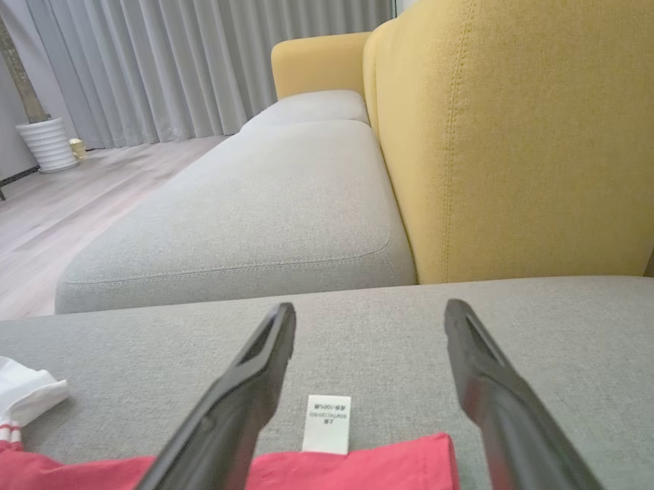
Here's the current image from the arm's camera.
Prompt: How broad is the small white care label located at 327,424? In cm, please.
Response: 2.6 centimeters wide.

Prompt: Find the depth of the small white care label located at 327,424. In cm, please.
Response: Roughly 21.7 centimeters.

